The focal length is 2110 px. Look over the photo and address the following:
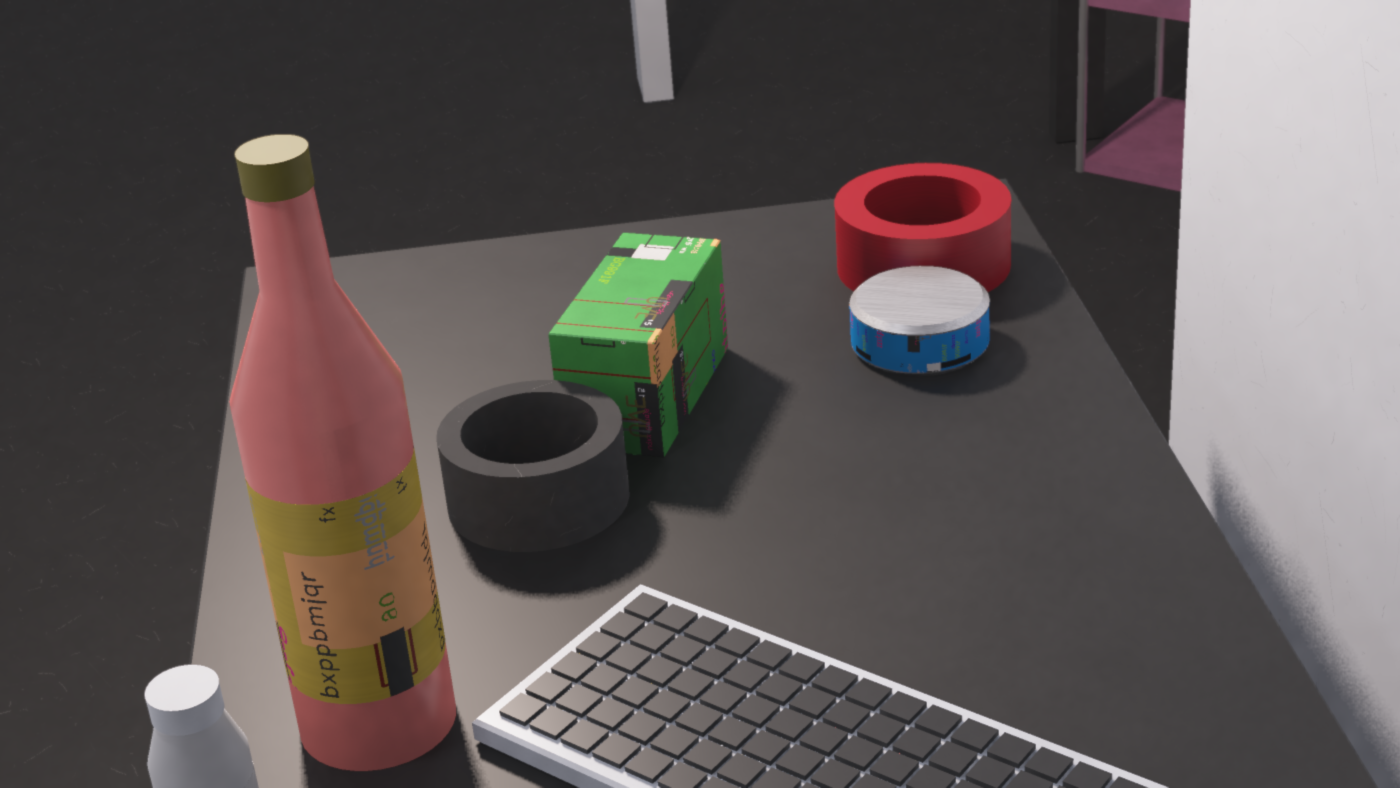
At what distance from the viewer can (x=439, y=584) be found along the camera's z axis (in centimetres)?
112.1

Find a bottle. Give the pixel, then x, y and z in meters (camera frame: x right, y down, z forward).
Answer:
[334, 490], at (-0.158, 0.042, 0.915)

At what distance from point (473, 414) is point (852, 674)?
0.958ft

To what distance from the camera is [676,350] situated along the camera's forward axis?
1.217 metres

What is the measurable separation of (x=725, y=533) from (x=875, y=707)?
188 mm

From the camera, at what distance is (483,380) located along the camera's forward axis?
1307 millimetres

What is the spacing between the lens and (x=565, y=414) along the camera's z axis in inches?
47.10

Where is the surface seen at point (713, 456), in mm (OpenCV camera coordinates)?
(8, 36, 1212)

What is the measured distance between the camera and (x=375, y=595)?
0.947 meters

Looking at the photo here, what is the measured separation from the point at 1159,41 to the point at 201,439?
1.491m

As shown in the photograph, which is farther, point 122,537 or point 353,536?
point 122,537

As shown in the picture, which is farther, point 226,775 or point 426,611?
point 426,611

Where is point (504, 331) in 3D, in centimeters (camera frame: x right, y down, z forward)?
(-12.6, -4.0, 136.0)

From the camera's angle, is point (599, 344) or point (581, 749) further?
point (599, 344)

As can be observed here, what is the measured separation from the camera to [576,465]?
3.686 ft

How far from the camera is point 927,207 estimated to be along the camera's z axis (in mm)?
1418

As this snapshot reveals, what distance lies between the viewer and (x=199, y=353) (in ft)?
8.747

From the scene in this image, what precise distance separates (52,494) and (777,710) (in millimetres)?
1609
